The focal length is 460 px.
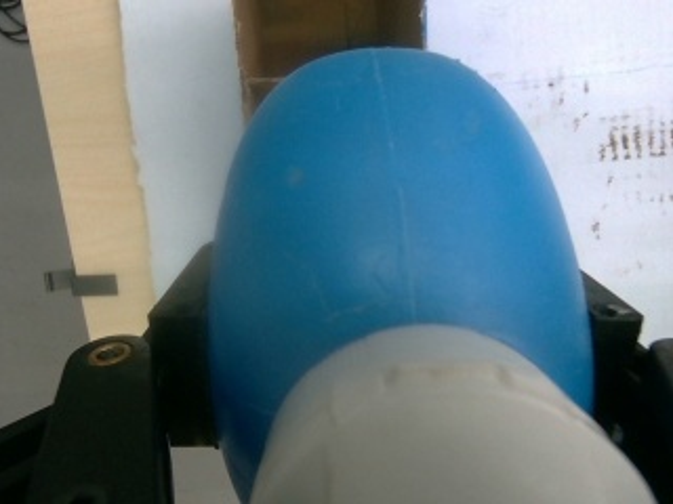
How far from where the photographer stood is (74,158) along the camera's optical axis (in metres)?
0.42

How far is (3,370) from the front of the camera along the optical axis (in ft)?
3.80

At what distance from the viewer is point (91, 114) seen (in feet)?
1.36

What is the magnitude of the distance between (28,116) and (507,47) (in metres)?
1.09

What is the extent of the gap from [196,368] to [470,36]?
0.40 m

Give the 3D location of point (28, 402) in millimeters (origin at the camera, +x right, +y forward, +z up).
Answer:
(-810, 1175, -395)

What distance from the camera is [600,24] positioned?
0.40 meters

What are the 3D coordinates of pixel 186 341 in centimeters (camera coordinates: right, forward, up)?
(-2.6, 7.7, -1.5)

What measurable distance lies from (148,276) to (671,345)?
44.0cm

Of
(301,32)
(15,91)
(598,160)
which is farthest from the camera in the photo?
(15,91)

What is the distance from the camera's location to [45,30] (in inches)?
15.84

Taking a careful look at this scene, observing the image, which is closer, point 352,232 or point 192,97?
point 352,232

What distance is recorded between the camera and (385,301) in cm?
6.5

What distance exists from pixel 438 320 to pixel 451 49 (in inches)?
15.31

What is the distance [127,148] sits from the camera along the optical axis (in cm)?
41.8

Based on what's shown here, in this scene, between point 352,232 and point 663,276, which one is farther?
point 663,276

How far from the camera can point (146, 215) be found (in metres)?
0.43

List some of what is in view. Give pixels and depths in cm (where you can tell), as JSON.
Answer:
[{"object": "carton", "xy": [324, 40], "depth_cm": 38.5}, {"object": "bottle", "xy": [398, 211]}]
